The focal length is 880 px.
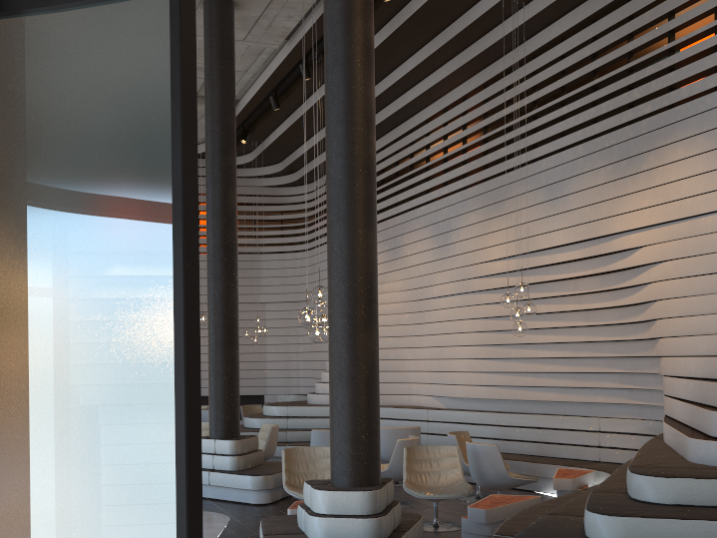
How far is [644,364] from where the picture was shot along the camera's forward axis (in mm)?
9512

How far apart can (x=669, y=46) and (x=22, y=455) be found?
8.00 meters

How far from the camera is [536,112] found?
1062 centimetres

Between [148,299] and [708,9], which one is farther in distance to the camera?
[708,9]

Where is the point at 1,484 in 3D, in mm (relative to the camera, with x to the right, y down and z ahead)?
(-765, 460, 1831)

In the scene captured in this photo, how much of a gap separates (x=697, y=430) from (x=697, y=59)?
11.9 feet

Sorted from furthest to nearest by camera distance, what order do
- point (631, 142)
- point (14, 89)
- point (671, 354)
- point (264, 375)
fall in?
point (264, 375) → point (631, 142) → point (671, 354) → point (14, 89)

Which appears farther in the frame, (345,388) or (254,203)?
(254,203)

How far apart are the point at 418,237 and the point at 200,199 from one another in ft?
22.8

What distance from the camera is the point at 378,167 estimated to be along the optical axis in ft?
50.3

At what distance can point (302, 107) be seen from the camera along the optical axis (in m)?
15.1

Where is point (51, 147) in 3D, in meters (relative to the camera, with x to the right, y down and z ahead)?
(-0.65, -0.26, 1.88)

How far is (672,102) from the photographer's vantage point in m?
8.40

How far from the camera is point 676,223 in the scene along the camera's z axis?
327 inches

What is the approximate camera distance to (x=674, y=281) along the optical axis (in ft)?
27.0

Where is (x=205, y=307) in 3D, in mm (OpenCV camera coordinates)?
(-3258, 834, 18700)

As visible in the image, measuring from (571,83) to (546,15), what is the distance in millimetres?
787

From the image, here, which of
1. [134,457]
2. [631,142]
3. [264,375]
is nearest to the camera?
[134,457]

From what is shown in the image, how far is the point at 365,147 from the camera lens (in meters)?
6.53

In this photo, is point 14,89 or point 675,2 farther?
point 675,2

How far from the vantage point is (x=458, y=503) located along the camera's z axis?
9.74m

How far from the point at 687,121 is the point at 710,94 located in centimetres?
33

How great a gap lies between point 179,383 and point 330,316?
4787 mm
